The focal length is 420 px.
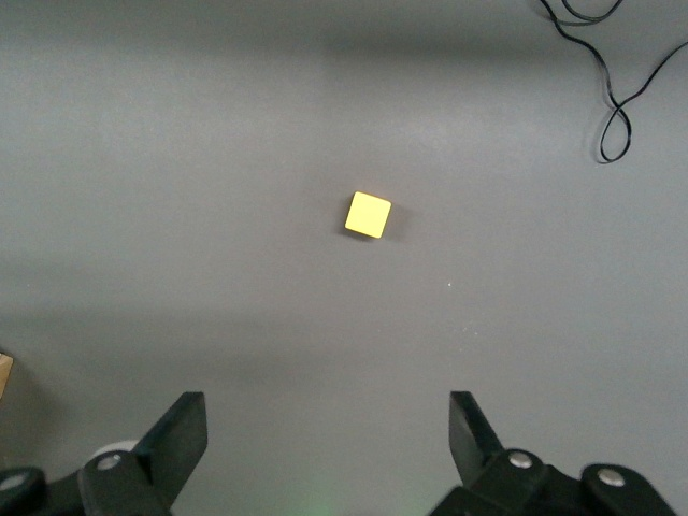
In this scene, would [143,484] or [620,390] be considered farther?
[620,390]

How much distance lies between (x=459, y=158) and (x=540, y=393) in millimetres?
380

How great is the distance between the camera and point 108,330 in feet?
2.138

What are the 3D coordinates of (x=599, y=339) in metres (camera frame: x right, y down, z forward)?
(0.378, 0.119, 0.618)

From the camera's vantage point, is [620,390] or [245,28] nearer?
[245,28]

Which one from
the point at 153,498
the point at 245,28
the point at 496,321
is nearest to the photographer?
the point at 153,498

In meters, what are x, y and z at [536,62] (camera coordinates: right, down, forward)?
(0.258, -0.267, 0.559)

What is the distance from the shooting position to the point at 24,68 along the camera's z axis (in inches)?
23.27

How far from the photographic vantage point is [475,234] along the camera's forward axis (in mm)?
601

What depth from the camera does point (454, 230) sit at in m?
0.601

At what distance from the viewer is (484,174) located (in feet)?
1.923

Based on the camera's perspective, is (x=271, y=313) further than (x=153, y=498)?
Yes

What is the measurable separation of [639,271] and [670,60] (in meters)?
0.287

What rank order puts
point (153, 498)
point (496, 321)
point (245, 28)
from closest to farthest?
point (153, 498) → point (245, 28) → point (496, 321)

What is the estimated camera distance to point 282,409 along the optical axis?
66.1 centimetres

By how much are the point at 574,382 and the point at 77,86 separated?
0.855 metres

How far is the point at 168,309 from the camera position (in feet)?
2.103

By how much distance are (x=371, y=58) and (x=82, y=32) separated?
16.07 inches

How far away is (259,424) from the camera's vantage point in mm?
667

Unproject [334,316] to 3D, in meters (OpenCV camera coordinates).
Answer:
(-0.018, 0.086, 0.631)

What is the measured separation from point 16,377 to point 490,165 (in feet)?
2.672

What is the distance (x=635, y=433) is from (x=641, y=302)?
21.1cm

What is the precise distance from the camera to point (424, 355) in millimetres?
635
